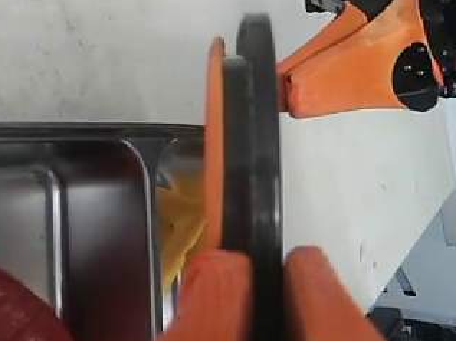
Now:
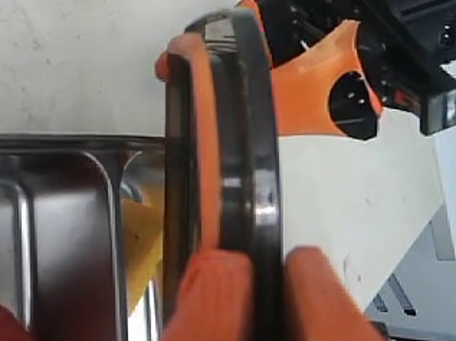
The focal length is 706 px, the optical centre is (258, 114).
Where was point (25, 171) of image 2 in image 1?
[58, 158]
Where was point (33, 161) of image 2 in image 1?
[67, 148]
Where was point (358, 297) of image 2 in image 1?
[373, 284]
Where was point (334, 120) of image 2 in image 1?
moved
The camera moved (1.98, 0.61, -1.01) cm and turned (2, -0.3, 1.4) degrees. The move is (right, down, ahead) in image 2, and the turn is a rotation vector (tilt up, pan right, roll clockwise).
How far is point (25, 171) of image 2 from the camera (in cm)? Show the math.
Match in image 1: (58, 158)
Lens distortion: small
With the camera's turn undone = (58, 158) rotated by (-2, 0.3, -1.4) degrees = (63, 188)
Disparity in x = 63 - 25 = 38 px
Pixels from centre = 63 - 258 = -195 px
Depth = (focal length × move right - pixels from centre × move ahead) / disparity = (706 × 1.98 - (-195) × (-1.01)) / 38 = (1397.88 - 196.95) / 38 = 1200.93 / 38 = 31.6 cm
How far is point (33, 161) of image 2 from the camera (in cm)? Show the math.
Match in image 1: (67, 148)
Lens distortion: small
With the camera's turn undone = (67, 148) rotated by (-2, 0.3, -1.4) degrees = (72, 177)
Disparity in x = 72 - 33 = 39 px
Pixels from centre = 72 - 258 = -186 px
Depth = (focal length × move right - pixels from centre × move ahead) / disparity = (706 × 1.98 - (-186) × (-1.01)) / 39 = (1397.88 - 187.86) / 39 = 1210.02 / 39 = 31.0 cm
